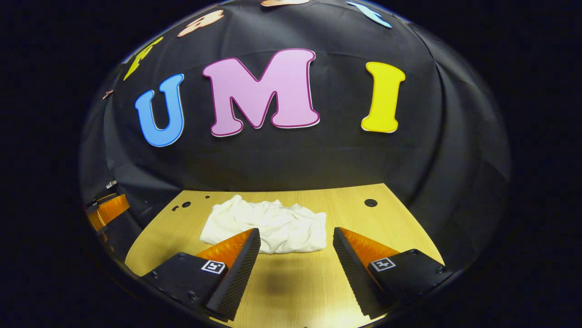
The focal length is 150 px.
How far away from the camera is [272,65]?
0.334m

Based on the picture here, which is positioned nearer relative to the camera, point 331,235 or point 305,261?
point 305,261

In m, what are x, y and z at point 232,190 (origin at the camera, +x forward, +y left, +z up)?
(0.634, 0.280, -0.120)

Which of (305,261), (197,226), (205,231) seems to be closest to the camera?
(305,261)

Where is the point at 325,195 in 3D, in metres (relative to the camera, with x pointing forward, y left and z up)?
(0.604, -0.144, -0.132)

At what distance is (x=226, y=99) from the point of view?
0.379m

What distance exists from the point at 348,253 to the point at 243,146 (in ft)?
1.597

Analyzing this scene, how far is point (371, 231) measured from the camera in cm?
38.1

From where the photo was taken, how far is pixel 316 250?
34.3 cm

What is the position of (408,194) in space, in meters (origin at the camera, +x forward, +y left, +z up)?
(0.588, -0.629, -0.161)

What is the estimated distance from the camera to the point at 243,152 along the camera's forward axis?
0.510m

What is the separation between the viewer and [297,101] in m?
0.410

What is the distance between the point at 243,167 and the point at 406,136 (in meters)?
0.718

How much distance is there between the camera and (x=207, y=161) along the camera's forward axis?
526 millimetres

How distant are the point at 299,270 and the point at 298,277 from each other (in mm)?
25

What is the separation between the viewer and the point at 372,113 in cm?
43.9

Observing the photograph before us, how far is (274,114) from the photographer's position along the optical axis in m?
0.430

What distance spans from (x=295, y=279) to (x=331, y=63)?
705mm

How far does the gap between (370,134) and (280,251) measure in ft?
1.772

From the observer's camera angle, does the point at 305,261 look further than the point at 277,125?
No

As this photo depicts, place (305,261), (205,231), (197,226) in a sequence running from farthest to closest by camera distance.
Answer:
1. (197,226)
2. (205,231)
3. (305,261)

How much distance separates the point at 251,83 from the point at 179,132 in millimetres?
333

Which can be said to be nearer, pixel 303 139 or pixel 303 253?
pixel 303 253
